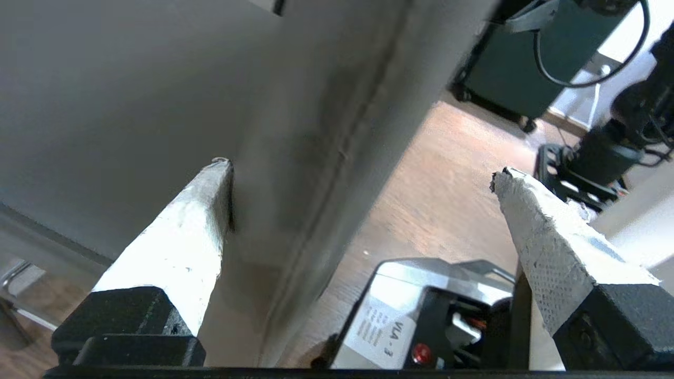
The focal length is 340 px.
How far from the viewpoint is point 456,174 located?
136.2 cm

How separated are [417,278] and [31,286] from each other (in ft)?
2.472

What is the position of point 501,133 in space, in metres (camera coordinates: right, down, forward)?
(0.824, -0.311, 1.734)

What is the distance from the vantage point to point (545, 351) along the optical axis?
0.332 m

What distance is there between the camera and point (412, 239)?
41.62 inches

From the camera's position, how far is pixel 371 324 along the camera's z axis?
56.1 centimetres

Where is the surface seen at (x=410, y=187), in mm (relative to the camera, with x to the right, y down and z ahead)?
(255, -27, 1218)

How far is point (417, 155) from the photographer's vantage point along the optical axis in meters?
1.352

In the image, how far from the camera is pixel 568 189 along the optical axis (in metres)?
0.588

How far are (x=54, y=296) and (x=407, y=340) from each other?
686 millimetres

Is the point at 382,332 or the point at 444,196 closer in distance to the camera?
the point at 382,332

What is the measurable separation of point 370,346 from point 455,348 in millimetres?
157

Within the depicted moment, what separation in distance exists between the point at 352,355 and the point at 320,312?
0.305 meters

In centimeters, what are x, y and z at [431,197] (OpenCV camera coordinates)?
(32.9, 1.0, 121.4)

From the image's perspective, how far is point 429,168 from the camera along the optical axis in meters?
1.321

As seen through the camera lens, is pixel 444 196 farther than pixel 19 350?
Yes

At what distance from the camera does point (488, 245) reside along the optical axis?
3.790 feet

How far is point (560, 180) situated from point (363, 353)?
451 mm

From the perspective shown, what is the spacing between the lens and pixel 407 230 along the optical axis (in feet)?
3.521

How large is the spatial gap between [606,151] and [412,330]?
42.5 centimetres
